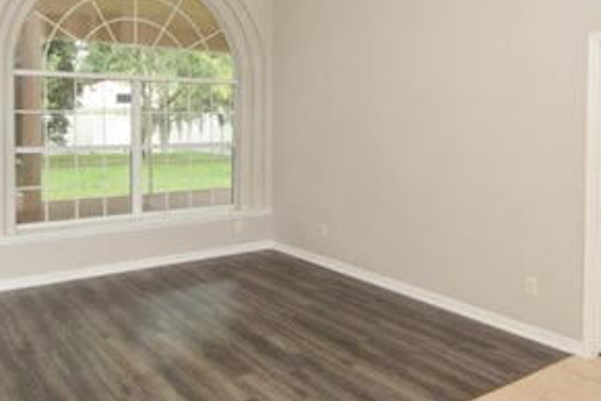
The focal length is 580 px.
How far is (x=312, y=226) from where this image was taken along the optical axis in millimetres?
6134

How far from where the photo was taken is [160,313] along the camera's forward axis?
183 inches

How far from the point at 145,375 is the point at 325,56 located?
3.48m

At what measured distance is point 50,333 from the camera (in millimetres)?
4243

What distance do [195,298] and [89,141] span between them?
1914 millimetres

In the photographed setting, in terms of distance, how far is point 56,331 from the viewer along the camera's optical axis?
428cm

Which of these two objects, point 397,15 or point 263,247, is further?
point 263,247

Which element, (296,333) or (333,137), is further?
(333,137)

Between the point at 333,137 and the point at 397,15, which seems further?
the point at 333,137

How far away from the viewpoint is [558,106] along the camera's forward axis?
373cm

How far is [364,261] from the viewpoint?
18.0 feet

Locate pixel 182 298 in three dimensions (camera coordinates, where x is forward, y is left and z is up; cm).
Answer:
(499, 97, -79)

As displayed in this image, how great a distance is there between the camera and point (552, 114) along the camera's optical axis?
3.77 metres

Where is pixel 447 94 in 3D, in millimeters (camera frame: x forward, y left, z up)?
(4494, -1158, 847)

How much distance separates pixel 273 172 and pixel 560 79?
3592 millimetres

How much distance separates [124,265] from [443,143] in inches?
129

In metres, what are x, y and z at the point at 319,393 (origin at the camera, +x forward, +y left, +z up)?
(3.34, -0.11, -1.05)

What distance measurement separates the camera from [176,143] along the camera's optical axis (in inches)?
244

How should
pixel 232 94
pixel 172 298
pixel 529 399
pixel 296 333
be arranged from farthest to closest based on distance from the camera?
pixel 232 94 > pixel 172 298 > pixel 296 333 > pixel 529 399

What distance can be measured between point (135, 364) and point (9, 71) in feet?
9.71

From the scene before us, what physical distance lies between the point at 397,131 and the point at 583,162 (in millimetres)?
1716

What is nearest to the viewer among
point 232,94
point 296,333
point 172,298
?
point 296,333

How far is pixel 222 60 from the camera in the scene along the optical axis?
6398 millimetres
